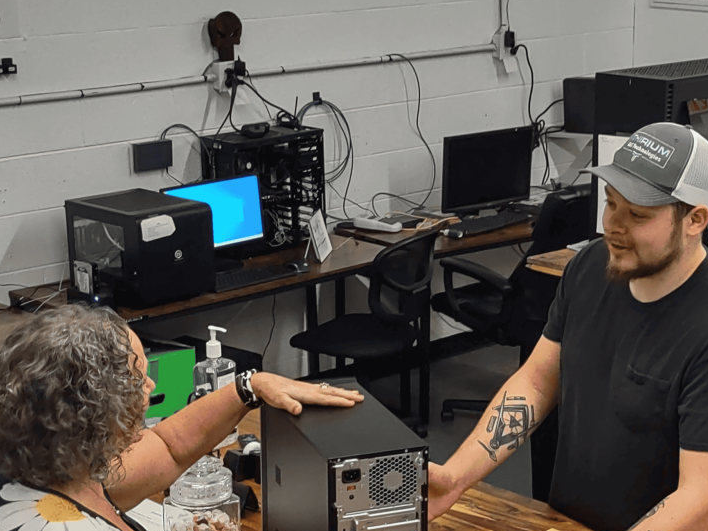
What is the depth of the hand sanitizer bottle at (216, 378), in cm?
261.9
